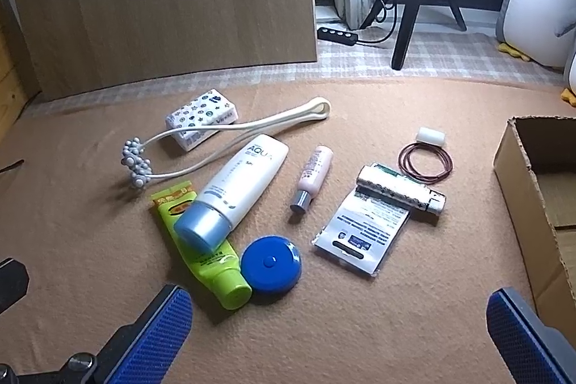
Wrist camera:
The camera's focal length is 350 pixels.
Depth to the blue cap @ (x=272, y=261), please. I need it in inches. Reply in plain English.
The blue cap @ (x=272, y=261) is at a depth of 10.8 in.

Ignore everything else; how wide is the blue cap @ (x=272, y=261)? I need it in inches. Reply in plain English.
Side to side, the width of the blue cap @ (x=272, y=261) is about 2.0 in.

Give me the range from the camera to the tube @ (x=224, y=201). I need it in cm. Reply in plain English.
The estimated depth of the tube @ (x=224, y=201) from the camera is 29.0 cm.

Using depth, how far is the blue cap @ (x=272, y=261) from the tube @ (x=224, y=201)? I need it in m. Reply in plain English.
The distance from the blue cap @ (x=272, y=261) to the tube @ (x=224, y=201) is 0.067 m.

